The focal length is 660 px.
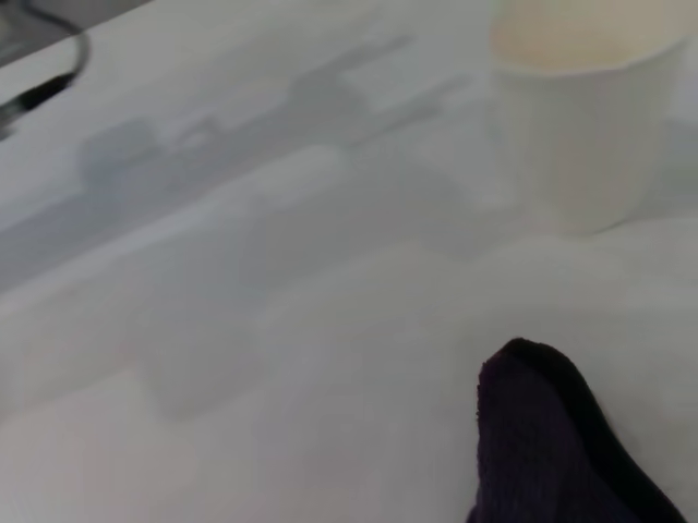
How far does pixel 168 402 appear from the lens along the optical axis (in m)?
0.278

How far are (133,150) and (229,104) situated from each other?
68 mm

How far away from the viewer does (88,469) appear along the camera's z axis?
0.265 meters

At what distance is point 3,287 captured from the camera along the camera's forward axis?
360 millimetres

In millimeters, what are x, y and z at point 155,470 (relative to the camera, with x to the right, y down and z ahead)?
(-78, 80, 257)

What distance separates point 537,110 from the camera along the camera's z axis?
0.782 feet

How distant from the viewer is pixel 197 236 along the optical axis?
347mm

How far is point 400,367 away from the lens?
260mm

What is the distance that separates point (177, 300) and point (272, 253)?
0.166 feet

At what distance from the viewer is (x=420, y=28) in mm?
436

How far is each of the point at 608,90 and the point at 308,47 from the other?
0.278m

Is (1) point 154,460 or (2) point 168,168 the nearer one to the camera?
(1) point 154,460

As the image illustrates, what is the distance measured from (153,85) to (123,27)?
12.4 cm

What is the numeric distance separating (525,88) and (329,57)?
0.764 ft

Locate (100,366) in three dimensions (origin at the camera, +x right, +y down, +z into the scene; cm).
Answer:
(-11.6, 4.7, 30.2)

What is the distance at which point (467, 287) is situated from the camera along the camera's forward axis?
0.279 m

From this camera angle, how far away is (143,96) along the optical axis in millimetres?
471

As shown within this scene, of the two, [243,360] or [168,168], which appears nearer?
[243,360]

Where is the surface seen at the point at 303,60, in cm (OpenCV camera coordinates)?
(-3.6, -13.7, 44.7)

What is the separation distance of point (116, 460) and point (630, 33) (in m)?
0.261
